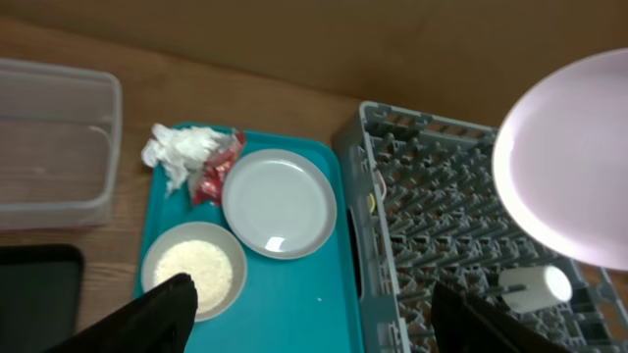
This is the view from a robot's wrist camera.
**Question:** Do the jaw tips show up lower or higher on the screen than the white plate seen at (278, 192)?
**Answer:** Lower.

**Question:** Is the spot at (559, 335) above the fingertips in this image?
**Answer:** No.

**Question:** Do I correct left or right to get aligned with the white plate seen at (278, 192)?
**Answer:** Left.

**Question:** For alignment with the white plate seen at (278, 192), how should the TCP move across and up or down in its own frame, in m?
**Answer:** Left by 0.061m, down by 0.183m.

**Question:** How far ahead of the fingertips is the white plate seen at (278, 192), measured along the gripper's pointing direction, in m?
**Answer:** 0.391m.

